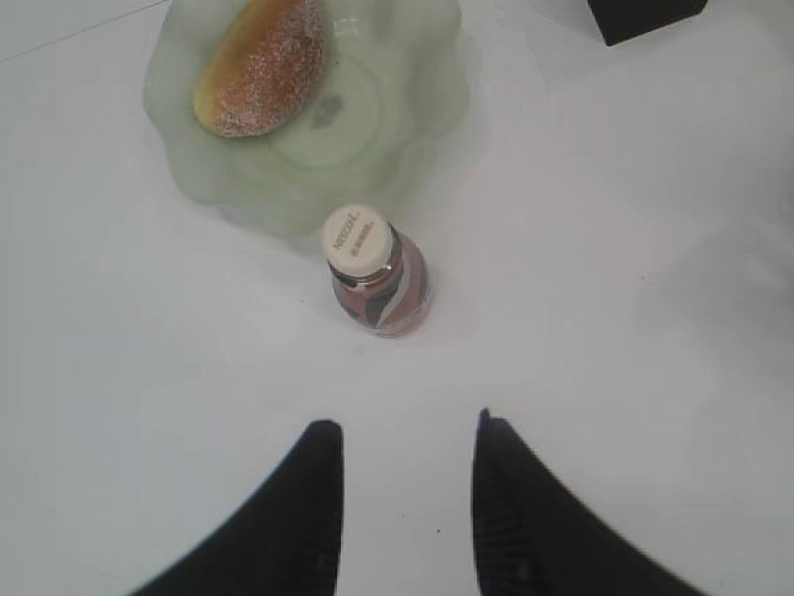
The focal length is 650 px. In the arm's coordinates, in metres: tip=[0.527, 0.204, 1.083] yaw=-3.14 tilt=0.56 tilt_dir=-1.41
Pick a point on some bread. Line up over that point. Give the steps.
Bread: pixel (260, 75)
Spot straight below the gripper: (445, 429)
Error right in the picture ≈ -0.120 m
Error up in the picture ≈ 0.227 m
Picture right, in the arm's axes = (cos(yaw), sin(yaw)) = (cos(-3.14), sin(-3.14)) = (-1.000, -0.002)
Picture up, in the arm's axes = (-sin(yaw), cos(yaw)) = (0.002, -1.000)
Move = error right × picture right + error up × picture up = -0.120 × (-1.000, -0.002) + 0.227 × (0.002, -1.000) = (0.120, -0.227) m
New position = tip + move = (0.527, 0.204) + (0.120, -0.227) = (0.647, -0.023) m
Distance to move = √(0.120² + (-0.227)²) = 0.257 m
Lined up before moving (within 0.02 m)? 0.257 ≥ 0.02, so no
